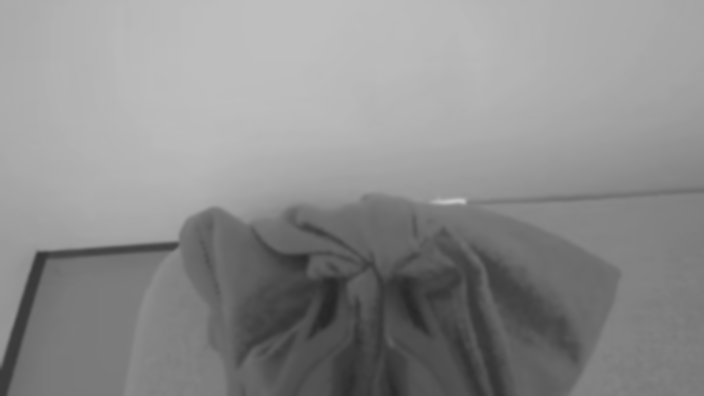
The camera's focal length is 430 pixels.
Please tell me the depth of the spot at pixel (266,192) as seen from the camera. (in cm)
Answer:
74.8 centimeters.
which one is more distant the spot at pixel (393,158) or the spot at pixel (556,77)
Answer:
The spot at pixel (393,158).
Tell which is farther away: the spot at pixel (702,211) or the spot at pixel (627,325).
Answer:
The spot at pixel (702,211).
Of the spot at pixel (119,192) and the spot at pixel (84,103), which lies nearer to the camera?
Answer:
The spot at pixel (84,103).
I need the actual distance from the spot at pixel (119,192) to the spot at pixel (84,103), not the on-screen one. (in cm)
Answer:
20.5 centimeters.
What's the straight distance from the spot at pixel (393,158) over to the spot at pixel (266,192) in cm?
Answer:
22.7 centimeters.
